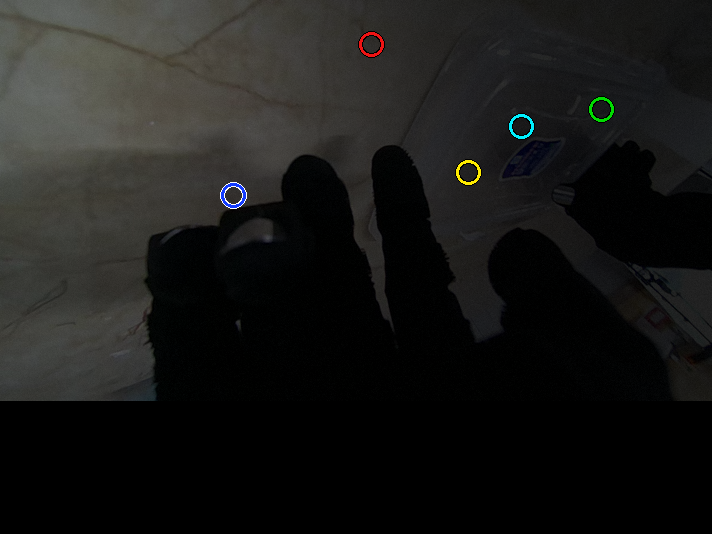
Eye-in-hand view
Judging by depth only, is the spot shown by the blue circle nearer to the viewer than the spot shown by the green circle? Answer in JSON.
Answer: {"result": true}
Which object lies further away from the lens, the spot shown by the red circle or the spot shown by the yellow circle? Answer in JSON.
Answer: {"result": "spot shown by the yellow circle"}
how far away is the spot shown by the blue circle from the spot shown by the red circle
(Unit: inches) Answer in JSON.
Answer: {"result_in": 3.3}
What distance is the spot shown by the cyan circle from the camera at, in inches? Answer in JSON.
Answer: {"result_in": 8.0}
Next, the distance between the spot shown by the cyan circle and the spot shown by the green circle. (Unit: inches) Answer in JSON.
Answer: {"result_in": 3.4}
